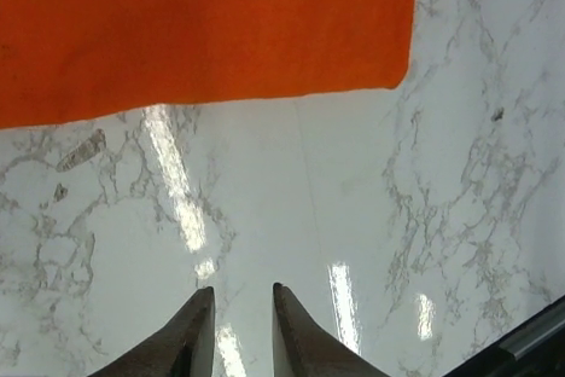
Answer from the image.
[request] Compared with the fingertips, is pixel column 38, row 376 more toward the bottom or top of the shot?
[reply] Bottom
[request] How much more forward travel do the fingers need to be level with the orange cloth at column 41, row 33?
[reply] Around 9.4 centimeters
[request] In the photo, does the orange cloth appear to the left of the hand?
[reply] Yes
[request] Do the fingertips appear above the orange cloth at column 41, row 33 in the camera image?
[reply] No
